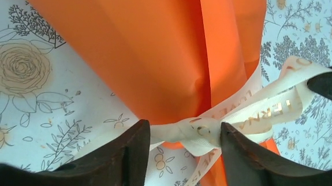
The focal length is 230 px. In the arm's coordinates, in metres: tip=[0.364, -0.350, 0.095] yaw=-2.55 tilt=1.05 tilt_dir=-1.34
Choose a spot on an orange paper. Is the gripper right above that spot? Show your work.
Orange paper: at (145, 34)
Going straight down, the gripper lands at: (184, 125)
Error right in the picture ~ -0.028 m
Error up in the picture ~ 0.056 m
Picture right, in the arm's axes = (cos(yaw), sin(yaw)) = (cos(-2.55), sin(-2.55)) = (-0.830, -0.558)
Picture up, in the arm's axes = (-sin(yaw), cos(yaw)) = (0.558, -0.830)
Move = error right * picture right + error up * picture up = -0.028 * (-0.830, -0.558) + 0.056 * (0.558, -0.830) = (0.054, -0.031) m
Goal = tip + move = (0.364, -0.350) + (0.054, -0.031) = (0.418, -0.381) m
Length of the move = sqrt(0.054**2 + (-0.031)**2) = 0.062 m
Lined up (within 0.02 m)? 0.062 >= 0.02, so no
